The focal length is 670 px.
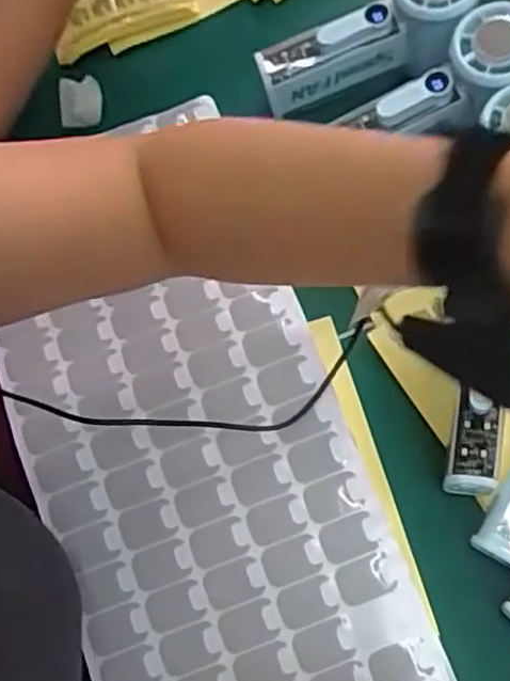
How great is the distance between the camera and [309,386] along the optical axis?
423 mm

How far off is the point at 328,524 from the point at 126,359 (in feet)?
0.551

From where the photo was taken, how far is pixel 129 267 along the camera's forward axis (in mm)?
347

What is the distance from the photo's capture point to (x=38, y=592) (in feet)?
1.053

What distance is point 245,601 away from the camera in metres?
0.376

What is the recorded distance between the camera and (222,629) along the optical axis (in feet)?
1.223

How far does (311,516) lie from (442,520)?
0.083m

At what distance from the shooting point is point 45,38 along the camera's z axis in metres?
0.555

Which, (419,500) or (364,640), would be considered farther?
(419,500)

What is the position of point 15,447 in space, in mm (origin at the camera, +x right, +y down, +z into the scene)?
(-146, 71, 437)

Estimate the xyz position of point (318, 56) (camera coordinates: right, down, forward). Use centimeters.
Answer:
(4.8, -18.1, 51.3)

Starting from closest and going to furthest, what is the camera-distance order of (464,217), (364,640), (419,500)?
(464,217)
(364,640)
(419,500)

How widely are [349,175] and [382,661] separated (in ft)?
0.825

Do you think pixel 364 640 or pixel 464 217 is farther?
pixel 364 640

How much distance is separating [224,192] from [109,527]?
0.210 m

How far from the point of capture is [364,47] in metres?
0.507

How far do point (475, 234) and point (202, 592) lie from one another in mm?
256

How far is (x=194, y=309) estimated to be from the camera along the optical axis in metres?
0.463

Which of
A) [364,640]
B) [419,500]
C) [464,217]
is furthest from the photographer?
[419,500]

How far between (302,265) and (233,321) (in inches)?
5.06

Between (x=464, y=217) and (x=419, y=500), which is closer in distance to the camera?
(x=464, y=217)

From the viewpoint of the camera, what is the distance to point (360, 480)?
15.59 inches

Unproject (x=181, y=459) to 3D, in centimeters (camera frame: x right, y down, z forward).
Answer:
(-4.4, 7.6, 41.9)
